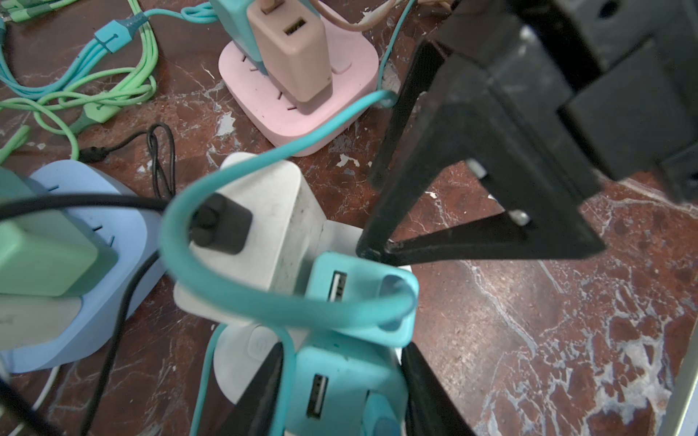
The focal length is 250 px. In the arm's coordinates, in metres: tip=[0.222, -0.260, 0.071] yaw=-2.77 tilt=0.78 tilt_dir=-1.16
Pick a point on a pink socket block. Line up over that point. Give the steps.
Pink socket block: pixel (280, 121)
Where the gripper would land: (345, 358)
Gap right in the picture: about -0.044 m
Gap up in the picture: about 0.127 m
Picture right, in the arm's axes = (cos(yaw), sin(yaw)) = (cos(-2.77), sin(-2.77)) = (-0.932, -0.363)
Picture up, in the arm's axes = (-sin(yaw), cos(yaw)) = (0.363, -0.932)
Move = gap right * picture right + gap up * picture up = -0.044 * (-0.932, -0.363) + 0.127 * (0.363, -0.932) = (0.087, -0.102) m
Target = tip + move = (0.222, -0.260) + (0.087, -0.102) = (0.309, -0.362) m
Distance to move = sqrt(0.087^2 + (-0.102)^2) = 0.134 m
Lined up before moving (within 0.02 m)? 0.134 >= 0.02, so no
